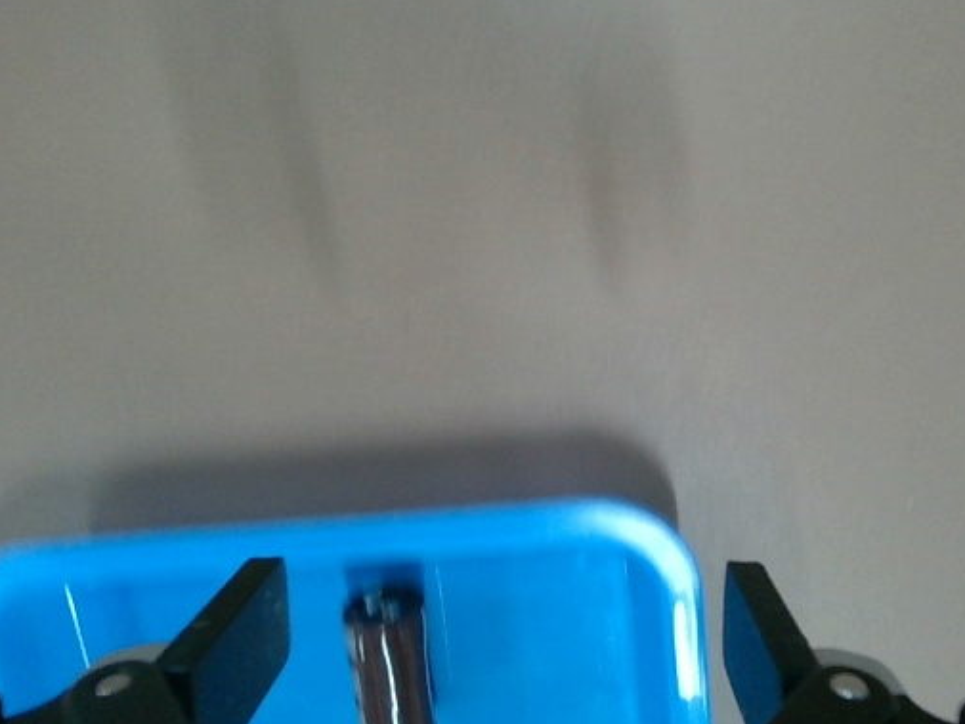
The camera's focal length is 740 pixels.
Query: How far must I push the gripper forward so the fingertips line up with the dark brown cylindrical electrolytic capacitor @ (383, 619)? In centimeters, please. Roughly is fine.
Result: About 9 centimeters along the axis.
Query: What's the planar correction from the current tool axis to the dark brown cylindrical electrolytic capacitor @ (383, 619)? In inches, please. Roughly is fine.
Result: Go 2 inches left and 2 inches down.
